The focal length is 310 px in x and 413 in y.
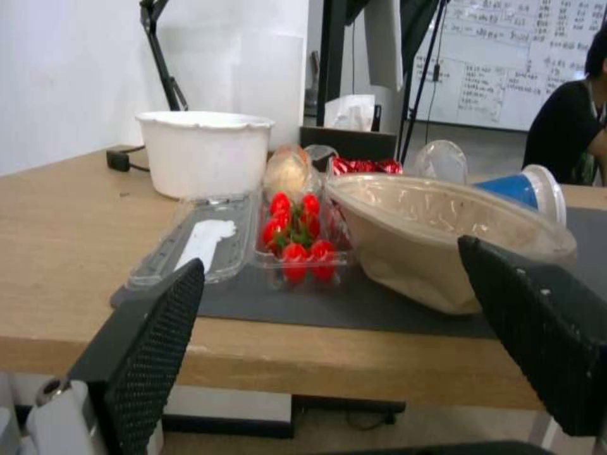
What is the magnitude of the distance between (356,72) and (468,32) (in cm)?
86.8

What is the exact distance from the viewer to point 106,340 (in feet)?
0.248

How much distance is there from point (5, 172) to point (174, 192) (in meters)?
0.712

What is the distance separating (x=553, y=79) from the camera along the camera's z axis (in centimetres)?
245.2

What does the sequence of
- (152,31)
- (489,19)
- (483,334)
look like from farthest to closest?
(489,19) → (152,31) → (483,334)

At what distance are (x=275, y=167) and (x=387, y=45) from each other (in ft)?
3.338

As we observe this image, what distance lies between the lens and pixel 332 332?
0.763ft

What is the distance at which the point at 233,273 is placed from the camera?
0.255 m

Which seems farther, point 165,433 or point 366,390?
point 165,433

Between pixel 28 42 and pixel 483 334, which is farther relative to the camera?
pixel 28 42

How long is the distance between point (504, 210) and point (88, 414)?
0.320 metres

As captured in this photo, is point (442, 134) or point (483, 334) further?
point (442, 134)

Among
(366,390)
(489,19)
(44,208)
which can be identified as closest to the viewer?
(366,390)

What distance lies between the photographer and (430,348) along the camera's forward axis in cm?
22.5

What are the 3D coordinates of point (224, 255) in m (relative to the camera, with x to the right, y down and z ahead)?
(-0.080, 0.016, 0.307)

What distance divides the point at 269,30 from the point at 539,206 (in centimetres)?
63.7

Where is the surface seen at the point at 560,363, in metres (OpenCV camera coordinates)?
(0.060, 0.022, 0.071)

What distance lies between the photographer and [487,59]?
239.9 cm

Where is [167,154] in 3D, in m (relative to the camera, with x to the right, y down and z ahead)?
(-0.197, -0.087, 0.440)

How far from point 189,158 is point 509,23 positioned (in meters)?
2.821

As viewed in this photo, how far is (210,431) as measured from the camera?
1046 millimetres

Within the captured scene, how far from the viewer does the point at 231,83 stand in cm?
76.7

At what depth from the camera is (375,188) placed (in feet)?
1.144
